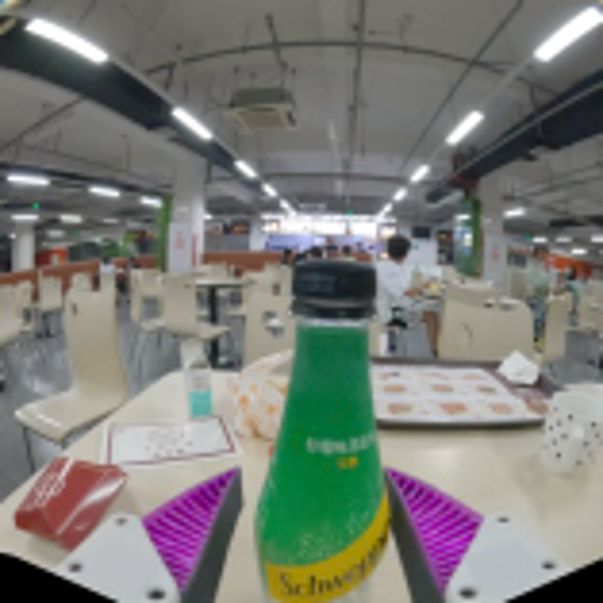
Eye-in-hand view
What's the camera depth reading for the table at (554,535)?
0.6 feet
